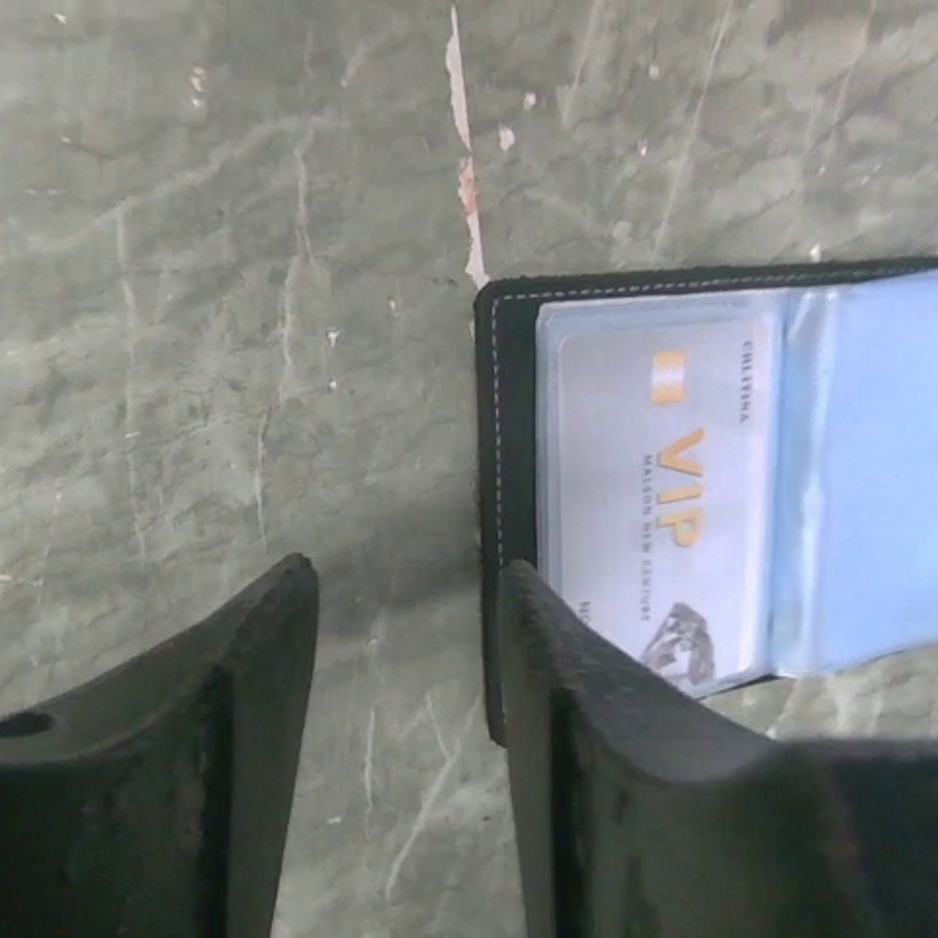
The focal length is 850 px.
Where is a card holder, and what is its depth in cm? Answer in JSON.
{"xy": [849, 370], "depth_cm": 19.4}
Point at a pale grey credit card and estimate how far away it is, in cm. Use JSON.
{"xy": [653, 366], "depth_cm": 17.8}
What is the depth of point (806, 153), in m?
0.19
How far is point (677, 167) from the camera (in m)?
0.18
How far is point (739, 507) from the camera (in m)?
0.19
